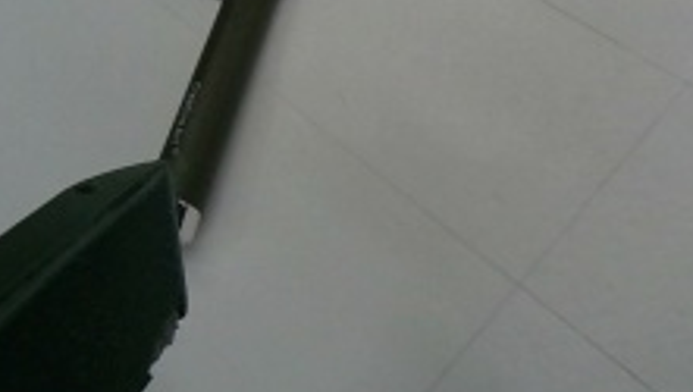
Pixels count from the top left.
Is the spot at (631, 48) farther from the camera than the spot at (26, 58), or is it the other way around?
The spot at (26, 58).
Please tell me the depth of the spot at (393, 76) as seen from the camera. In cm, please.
24.9 centimeters.
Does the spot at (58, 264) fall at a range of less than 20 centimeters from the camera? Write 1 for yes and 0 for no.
1
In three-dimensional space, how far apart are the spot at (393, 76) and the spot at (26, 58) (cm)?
15.3 centimeters.
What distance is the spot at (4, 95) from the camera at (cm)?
28.9 centimeters.
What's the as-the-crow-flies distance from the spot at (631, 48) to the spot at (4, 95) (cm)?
24.2 centimeters.
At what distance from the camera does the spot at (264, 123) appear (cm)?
25.4 centimeters.
